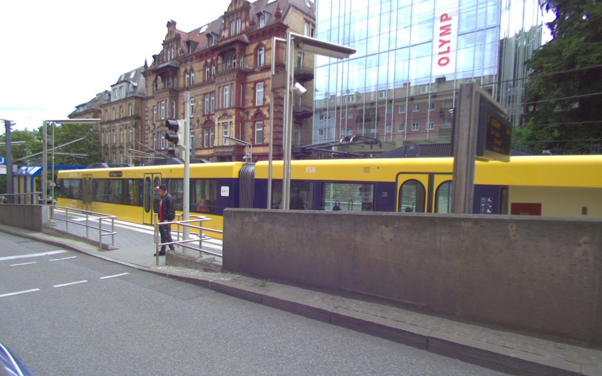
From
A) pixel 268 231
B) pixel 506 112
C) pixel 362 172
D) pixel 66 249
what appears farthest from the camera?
pixel 506 112

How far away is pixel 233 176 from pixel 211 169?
932 millimetres

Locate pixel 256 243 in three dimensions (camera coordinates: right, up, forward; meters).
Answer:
(-1.32, -1.59, 10.04)

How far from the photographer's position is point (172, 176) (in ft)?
42.1

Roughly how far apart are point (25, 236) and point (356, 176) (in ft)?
42.7

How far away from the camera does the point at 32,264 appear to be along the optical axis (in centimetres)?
760

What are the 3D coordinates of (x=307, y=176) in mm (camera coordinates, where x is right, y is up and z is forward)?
(156, 283, 8725)

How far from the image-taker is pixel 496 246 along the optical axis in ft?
11.1

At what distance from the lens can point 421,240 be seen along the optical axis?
3793 mm

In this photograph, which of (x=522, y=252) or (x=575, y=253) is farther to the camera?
(x=522, y=252)

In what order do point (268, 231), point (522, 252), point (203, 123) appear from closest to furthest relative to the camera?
point (522, 252) < point (268, 231) < point (203, 123)

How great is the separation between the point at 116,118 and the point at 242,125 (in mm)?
30360

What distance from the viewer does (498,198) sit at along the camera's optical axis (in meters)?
6.13

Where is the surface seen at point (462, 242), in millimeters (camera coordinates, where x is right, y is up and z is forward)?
(1634, -536, 3545)

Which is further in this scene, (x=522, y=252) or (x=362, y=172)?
(x=362, y=172)

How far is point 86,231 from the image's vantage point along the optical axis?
12375 mm

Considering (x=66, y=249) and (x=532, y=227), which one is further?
(x=66, y=249)

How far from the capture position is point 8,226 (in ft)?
55.0

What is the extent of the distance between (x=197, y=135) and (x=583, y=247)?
4008 centimetres

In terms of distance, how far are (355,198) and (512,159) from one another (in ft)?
16.9

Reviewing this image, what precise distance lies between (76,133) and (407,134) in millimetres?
48586

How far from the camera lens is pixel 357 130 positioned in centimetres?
3010

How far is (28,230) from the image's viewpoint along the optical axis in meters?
14.2
